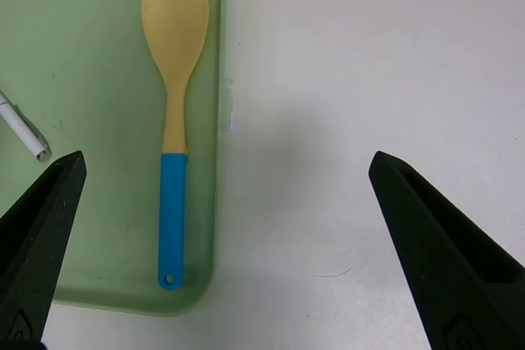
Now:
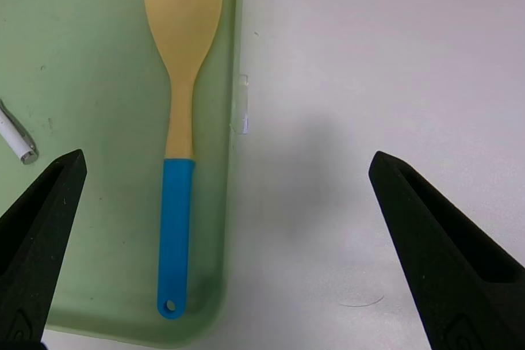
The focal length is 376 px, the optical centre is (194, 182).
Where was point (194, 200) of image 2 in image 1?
[188, 188]
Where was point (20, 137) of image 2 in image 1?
[35, 138]
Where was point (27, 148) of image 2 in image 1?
[42, 147]
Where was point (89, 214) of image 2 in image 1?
[97, 203]
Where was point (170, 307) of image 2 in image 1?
[169, 280]
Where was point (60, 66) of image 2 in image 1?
[69, 75]
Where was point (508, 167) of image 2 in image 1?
[453, 154]
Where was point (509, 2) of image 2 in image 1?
[450, 14]
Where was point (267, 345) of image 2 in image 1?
[253, 313]
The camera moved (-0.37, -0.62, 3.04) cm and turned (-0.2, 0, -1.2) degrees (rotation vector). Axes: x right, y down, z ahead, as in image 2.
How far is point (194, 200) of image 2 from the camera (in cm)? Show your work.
Match in image 1: (188, 188)
Lens distortion: small
Without the rotation = (188, 188) rotated by (0.2, 0, 1.2) degrees = (188, 187)
Shift in y = 187 - 200 = -13 px
Pixels from centre = 187 - 182 = 5 px
Depth = (focal length * move down - pixels from centre * move ahead) / shift = (376 * (-0.62) - 5 * 3.04) / (-13) = (-233.12 - 15.2) / (-13) = -248.32 / (-13) = 19.1 cm
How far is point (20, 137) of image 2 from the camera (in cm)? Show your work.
Match in image 1: (35, 138)
Lens distortion: small
Without the rotation = (35, 138) rotated by (0.2, 0, 1.2) degrees = (36, 133)
Shift in x = 36 - 20 = 16 px
Pixels from centre = 36 - 194 = -158 px
Depth = (focal length * move right - pixels from centre * move ahead) / shift = (376 * (-0.37) - (-158) * 3.04) / 16 = (-139.12 - (-480.32)) / 16 = 341.2 / 16 = 21.3 cm
